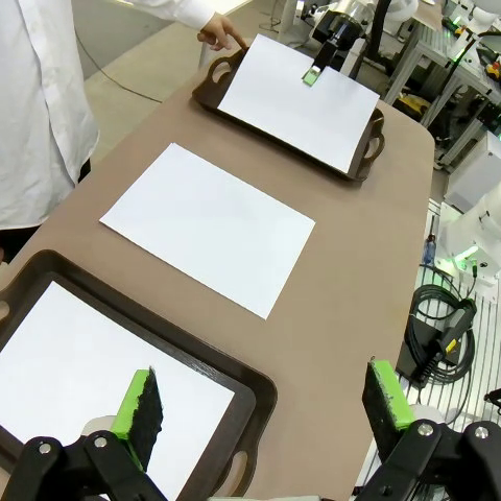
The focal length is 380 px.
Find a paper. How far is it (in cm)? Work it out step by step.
Position in the image: (190, 213)
Edges: (134, 183), (290, 270)
Apparent size = √((290 − 134)² + (270 − 183)²) = 179 px
Physical size ≈ 29.5 cm
Distance = focal length × physical size ÷ apparent size = 380 × 29.5 ÷ 179 = 62.6 cm
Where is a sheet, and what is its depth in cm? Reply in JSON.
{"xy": [321, 119], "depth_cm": 75.3}
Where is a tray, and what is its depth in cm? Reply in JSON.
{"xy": [243, 423], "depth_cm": 46.6}
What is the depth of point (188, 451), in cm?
43.1
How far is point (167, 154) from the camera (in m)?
0.65
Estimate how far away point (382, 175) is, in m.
0.77
